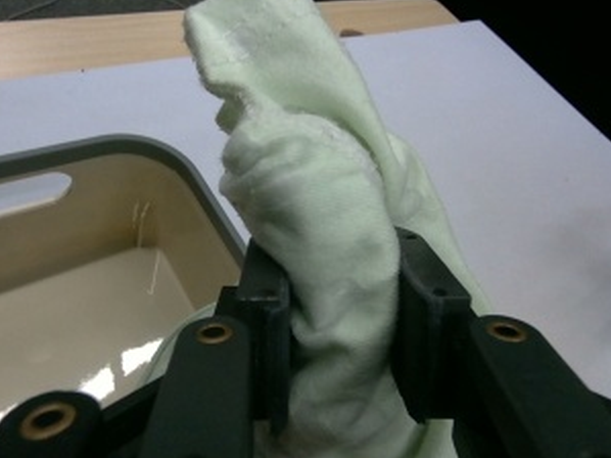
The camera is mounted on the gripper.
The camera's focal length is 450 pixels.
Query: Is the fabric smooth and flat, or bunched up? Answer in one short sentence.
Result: The fabric is bunched up and wrinkled.
Query: Which is further into the scene, pixel (327, 391) or pixel (25, 264)?
Result: pixel (25, 264)
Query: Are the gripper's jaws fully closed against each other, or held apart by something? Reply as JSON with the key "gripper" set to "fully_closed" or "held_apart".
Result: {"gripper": "held_apart"}
Query: Compared with pixel (446, 348), is pixel (515, 416) farther from the camera? (Y/N)
Result: N
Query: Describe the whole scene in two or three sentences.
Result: A black two-jaw gripper is holding a bunched-up piece of pale green fabric. To the left is a shiny beige bin with a grey rim and a handle hole. Behind them are a pale white surface and a strip of light wood, with dark areas beyond.
